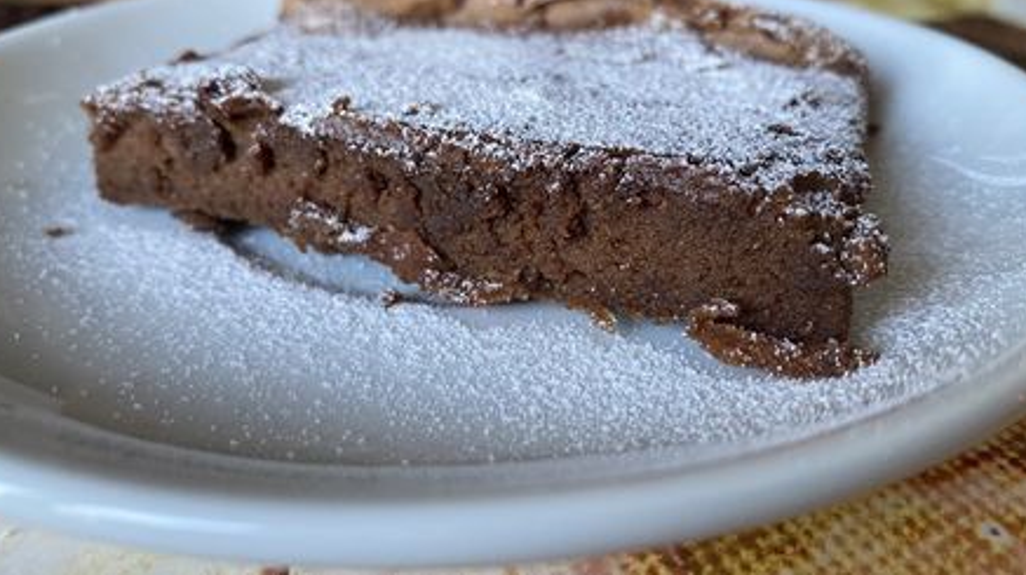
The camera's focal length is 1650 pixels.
The distance from the camera to the chocolate cake located at (529, 149) is 9 inches.
The distance from the camera to the spot at (590, 231) is 9 inches.
The spot at (358, 381) is at a depth of 8 inches.
Relative to the camera, the spot at (616, 219) sits at a depth of 9 inches.
The depth at the spot at (243, 285) is 9 inches.
